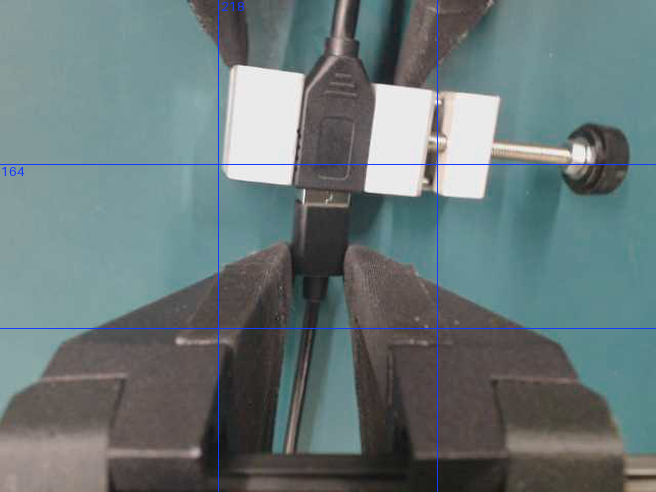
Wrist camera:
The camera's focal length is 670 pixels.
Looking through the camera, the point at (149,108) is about 6.1 inches away.
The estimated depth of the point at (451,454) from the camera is 2.6 inches.
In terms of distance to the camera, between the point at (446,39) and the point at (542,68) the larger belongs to the point at (542,68).
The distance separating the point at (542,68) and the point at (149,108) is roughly 3.9 inches.
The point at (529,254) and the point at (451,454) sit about 4.8 inches from each other.
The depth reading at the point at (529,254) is 7.0 inches.
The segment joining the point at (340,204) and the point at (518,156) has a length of 1.7 inches.
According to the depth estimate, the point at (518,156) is 6.1 inches from the camera.
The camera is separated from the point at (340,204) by 6.4 inches.
